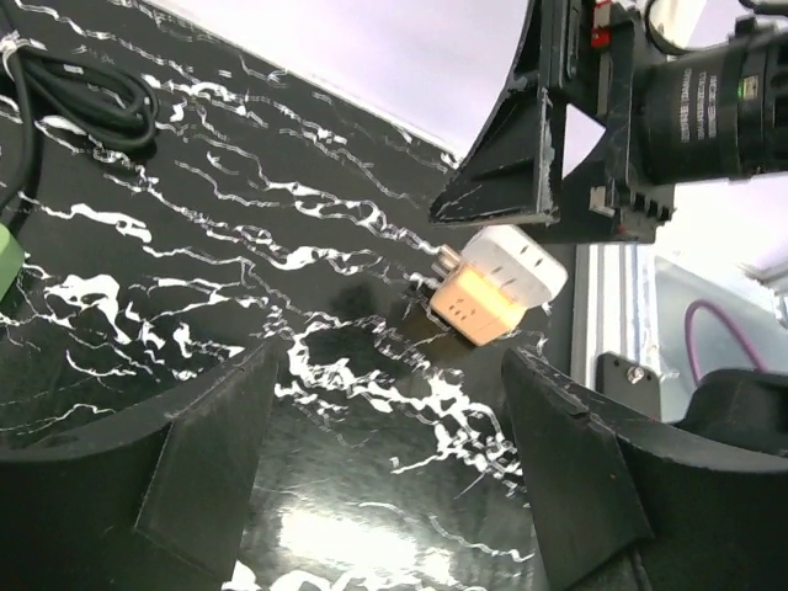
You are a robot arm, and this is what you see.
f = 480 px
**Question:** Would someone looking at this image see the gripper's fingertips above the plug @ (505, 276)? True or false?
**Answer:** False.

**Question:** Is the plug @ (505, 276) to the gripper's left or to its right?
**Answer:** Right, that's it.

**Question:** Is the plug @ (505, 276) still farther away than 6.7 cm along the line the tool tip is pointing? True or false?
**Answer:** True

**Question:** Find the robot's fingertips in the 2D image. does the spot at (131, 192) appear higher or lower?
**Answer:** The spot at (131, 192) is higher in the 2D image.

